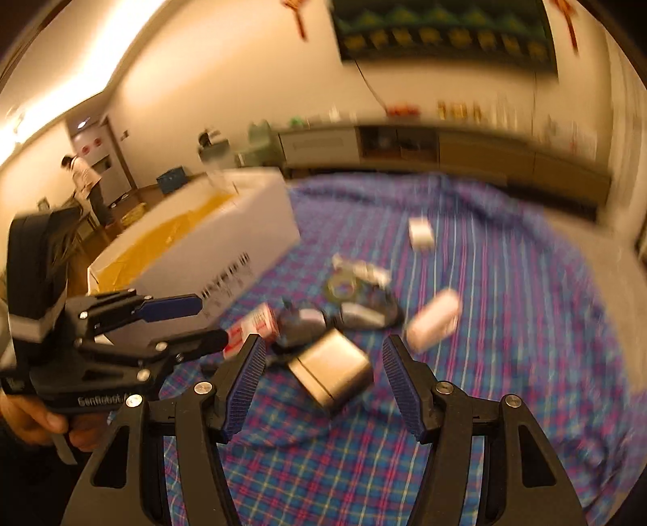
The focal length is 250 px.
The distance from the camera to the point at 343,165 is 1.530 m.
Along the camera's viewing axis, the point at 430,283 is 0.274 m out.
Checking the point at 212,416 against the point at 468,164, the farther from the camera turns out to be the point at 468,164.
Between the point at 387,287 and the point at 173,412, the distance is 0.261 m.
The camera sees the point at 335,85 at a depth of 1.406 m.
